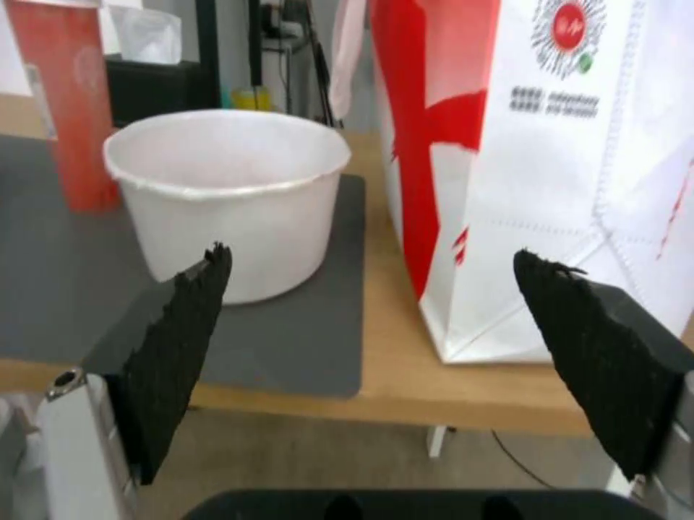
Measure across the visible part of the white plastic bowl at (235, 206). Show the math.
Physical span ≈ 17.7 cm
Endpoints: (126, 201), (332, 211)
Span in the image = √((332 - 126)² + (211 - 201)²) = 206 px
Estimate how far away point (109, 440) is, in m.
0.07
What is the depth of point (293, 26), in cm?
225.3
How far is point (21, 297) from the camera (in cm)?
30.6
